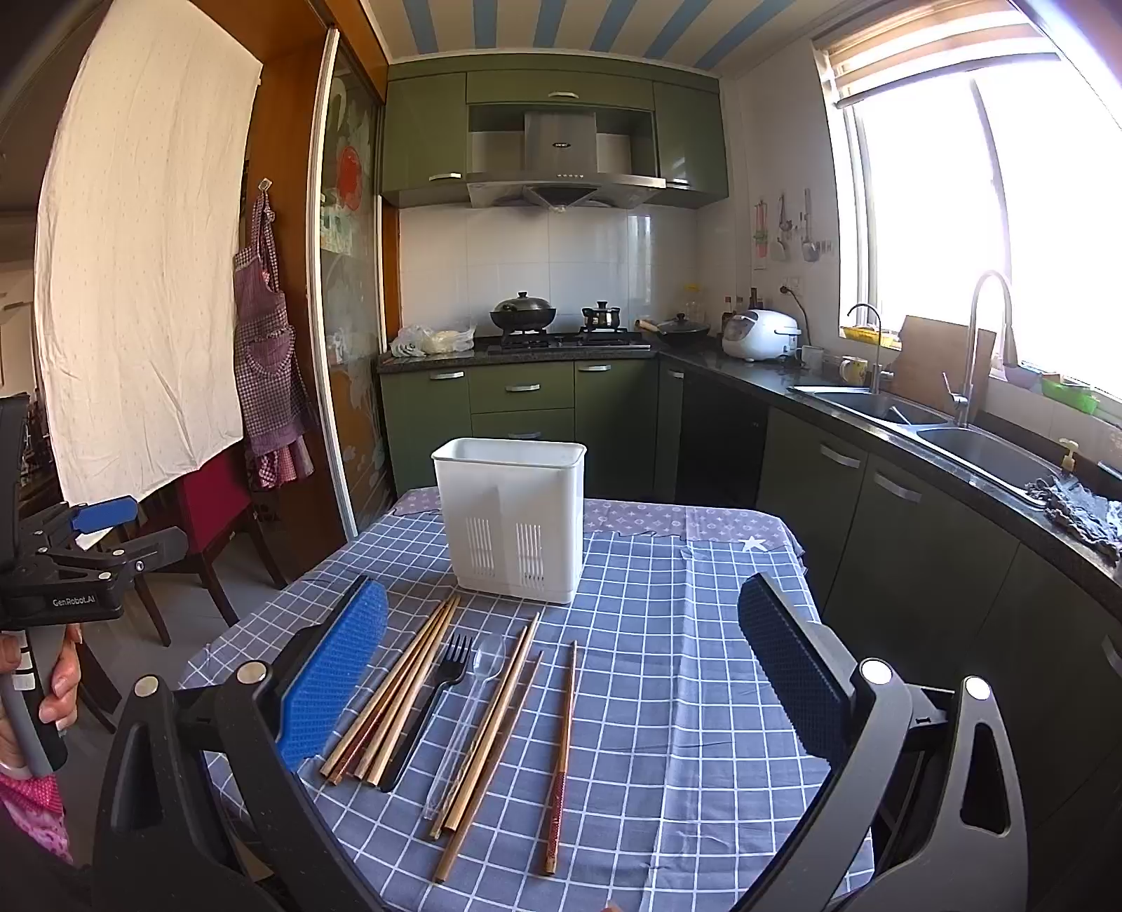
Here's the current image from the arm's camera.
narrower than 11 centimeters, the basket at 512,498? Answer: no
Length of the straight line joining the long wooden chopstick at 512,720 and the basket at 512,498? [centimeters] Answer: Approximately 19.8 centimeters.
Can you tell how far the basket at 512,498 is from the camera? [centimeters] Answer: 39.8 centimeters.
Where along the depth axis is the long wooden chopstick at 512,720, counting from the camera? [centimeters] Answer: Estimated at 29.6 centimeters.
